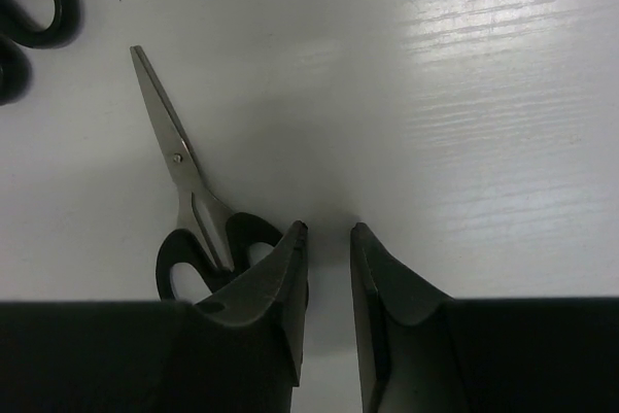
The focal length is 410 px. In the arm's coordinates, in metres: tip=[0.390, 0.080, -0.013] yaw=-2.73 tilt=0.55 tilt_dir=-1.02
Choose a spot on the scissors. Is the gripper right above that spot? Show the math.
Scissors: pixel (188, 245)
Where the gripper would land: (329, 230)
Error right in the image ≈ -0.053 m
Error up in the image ≈ -0.006 m
Image right, in the arm's axes = (cos(yaw), sin(yaw)) = (cos(-2.73), sin(-2.73)) = (-0.916, -0.400)
Image up, in the arm's axes = (-sin(yaw), cos(yaw)) = (0.400, -0.916)
Move = error right * image right + error up * image up = -0.053 * (-0.916, -0.400) + (-0.006) * (0.400, -0.916) = (0.046, 0.027) m
Target = tip + move = (0.390, 0.080) + (0.046, 0.027) = (0.436, 0.107) m
Length of the move = sqrt(0.046^2 + 0.027^2) = 0.053 m
Lined up (within 0.02 m)? 0.053 >= 0.02, so no
